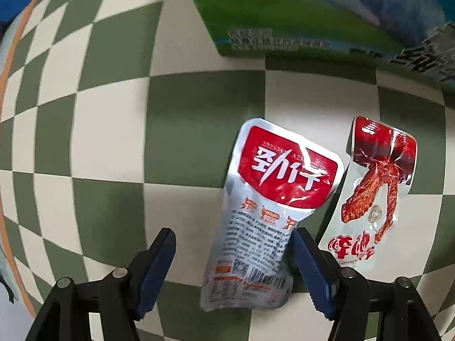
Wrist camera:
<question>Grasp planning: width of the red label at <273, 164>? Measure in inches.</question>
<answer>1.5 in</answer>
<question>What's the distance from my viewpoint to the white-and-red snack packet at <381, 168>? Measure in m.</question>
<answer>0.115 m</answer>
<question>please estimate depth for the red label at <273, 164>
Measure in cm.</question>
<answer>12.1 cm</answer>
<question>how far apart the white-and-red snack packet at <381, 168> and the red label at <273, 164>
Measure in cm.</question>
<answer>7.7 cm</answer>
